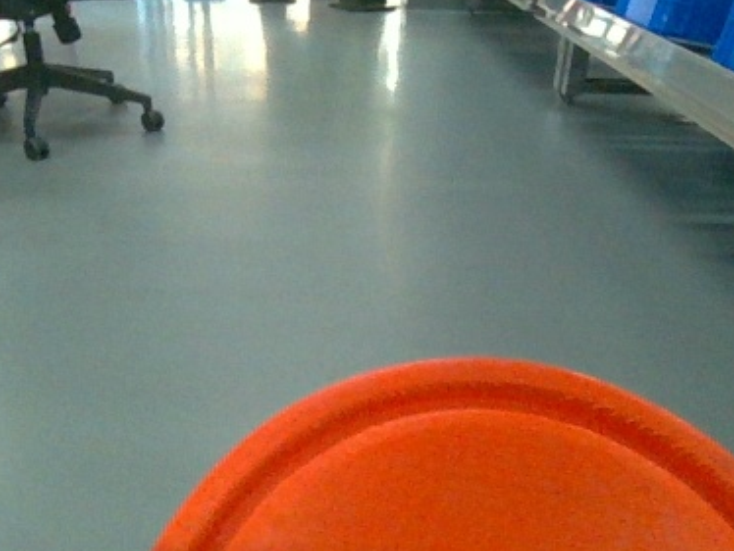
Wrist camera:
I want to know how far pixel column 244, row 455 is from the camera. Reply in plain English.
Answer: About 7.6 cm from the camera.
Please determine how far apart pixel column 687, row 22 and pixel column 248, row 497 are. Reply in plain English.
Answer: I get 181.7 cm.
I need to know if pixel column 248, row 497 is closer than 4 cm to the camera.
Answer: No.
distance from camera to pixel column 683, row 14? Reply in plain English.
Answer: I'd estimate 167.5 cm.
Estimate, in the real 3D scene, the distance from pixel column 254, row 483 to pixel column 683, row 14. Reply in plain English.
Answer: 181.4 cm or so.
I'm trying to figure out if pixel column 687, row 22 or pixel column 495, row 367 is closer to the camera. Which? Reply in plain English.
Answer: Pixel column 495, row 367 is closer.
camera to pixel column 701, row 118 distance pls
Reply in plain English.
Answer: Close to 143.6 cm.
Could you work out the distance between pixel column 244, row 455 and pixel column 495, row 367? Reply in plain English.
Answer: About 2.6 cm, straight-line.
